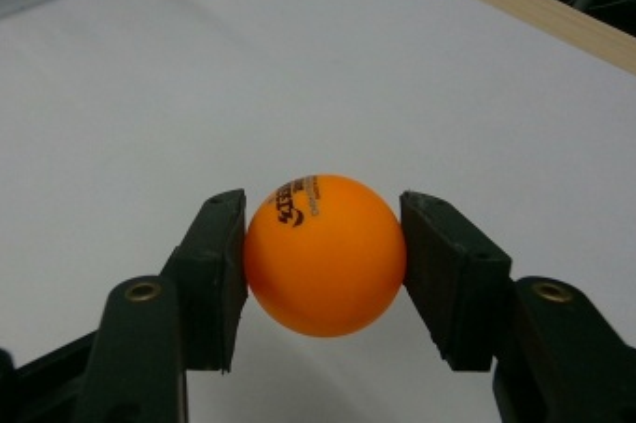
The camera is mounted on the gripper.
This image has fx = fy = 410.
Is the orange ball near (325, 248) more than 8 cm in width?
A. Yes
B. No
B
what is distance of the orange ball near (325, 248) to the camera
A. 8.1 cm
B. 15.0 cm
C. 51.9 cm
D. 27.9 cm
A
